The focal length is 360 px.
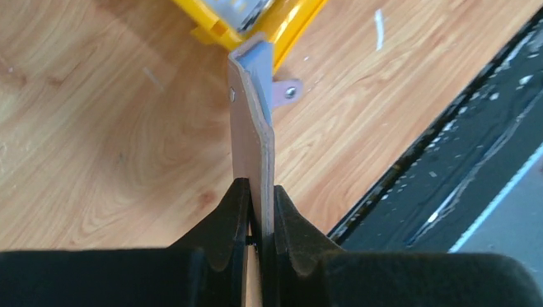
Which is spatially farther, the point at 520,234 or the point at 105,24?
the point at 520,234

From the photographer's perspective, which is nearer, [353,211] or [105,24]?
[105,24]

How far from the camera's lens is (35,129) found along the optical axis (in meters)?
0.242

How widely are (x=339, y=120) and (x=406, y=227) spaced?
14.5cm

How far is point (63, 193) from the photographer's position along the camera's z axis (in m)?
0.258

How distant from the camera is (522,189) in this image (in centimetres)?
41.8

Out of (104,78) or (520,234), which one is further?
(520,234)

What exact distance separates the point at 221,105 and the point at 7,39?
148 mm

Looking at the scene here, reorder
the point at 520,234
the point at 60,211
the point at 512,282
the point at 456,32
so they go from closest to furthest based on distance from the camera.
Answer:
the point at 512,282
the point at 60,211
the point at 456,32
the point at 520,234

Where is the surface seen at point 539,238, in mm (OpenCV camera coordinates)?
(335, 106, 449)

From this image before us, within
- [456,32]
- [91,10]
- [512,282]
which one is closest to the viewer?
[512,282]

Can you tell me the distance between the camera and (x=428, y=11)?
0.321m

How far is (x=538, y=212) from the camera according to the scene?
43.7cm

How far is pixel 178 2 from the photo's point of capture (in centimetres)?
18.3

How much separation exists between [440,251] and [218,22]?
0.348m

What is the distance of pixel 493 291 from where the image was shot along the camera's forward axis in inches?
1.28

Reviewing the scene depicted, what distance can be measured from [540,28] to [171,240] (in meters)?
0.423

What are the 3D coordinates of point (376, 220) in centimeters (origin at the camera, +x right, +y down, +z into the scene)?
(10.6, 6.8, 36.1)

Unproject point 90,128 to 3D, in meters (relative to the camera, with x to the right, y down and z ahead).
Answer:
(-0.131, -0.018, 0.254)

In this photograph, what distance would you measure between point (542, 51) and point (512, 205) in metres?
0.175

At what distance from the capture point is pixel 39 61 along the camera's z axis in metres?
0.233

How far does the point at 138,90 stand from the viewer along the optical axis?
25.8 cm

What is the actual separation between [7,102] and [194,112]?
12.5 cm
